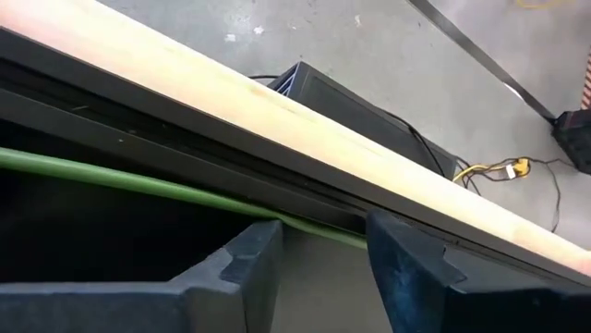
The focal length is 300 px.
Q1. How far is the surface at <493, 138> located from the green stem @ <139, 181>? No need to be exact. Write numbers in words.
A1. Seventy-seven inches.

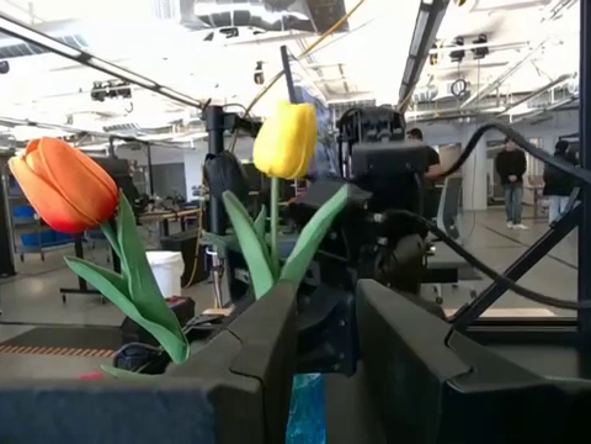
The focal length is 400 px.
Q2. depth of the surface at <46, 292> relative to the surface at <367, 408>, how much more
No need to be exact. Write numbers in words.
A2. One hundred fifty-two inches.

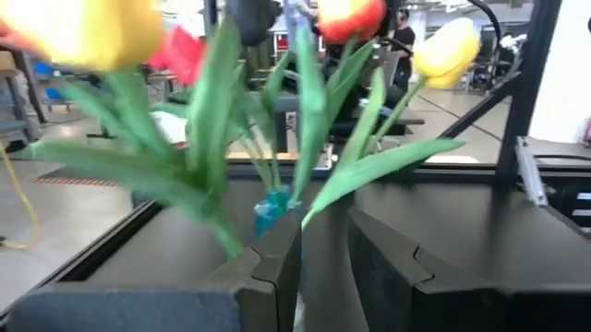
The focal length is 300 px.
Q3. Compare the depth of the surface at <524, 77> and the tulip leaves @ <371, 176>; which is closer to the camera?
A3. The tulip leaves @ <371, 176>.

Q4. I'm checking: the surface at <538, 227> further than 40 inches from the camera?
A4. No.

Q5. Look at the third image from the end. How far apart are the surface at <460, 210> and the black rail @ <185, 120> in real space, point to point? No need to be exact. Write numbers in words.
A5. Six inches.

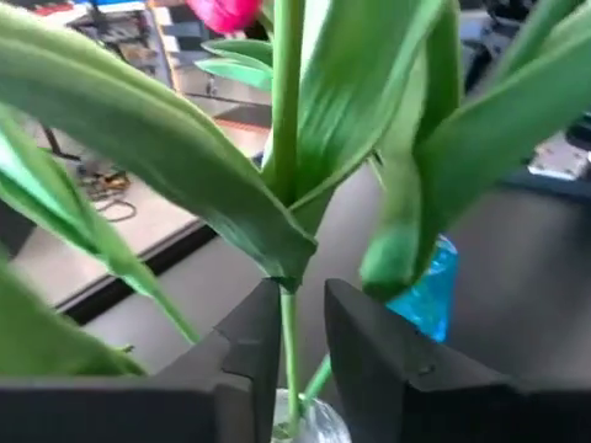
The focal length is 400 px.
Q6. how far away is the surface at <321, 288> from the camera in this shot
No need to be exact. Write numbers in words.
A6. Sixteen inches.

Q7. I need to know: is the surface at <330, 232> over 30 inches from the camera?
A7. No.

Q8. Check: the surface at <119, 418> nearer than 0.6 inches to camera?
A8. No.

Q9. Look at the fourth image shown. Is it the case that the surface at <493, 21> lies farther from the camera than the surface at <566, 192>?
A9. No.

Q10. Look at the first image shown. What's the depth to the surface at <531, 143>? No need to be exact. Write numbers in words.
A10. Seventy-two inches.

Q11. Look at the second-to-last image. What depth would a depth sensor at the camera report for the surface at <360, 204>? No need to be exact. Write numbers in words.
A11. Twenty-three inches.

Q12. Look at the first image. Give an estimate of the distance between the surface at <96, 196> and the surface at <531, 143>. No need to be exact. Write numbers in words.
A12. Ninety-one inches.

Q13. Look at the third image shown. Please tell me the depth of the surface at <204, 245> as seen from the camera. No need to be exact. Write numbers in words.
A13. Eighteen inches.

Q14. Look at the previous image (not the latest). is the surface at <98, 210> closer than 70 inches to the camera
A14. No.

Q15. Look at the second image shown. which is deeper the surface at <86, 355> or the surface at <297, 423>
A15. The surface at <86, 355>.

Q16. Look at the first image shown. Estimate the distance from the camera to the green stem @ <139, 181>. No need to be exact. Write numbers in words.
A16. Three inches.

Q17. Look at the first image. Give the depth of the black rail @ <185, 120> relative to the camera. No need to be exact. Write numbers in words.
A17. Four inches.

